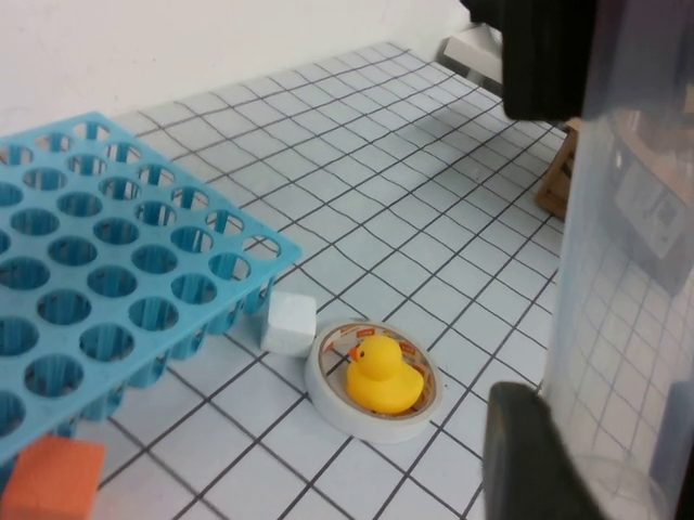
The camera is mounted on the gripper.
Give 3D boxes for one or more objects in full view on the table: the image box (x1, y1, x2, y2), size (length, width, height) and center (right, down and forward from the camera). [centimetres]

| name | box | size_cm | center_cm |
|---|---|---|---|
| white cube | [261, 291, 317, 358] | [3.4, 3.2, 2.8] | [-4.1, 4.6, 44.8] |

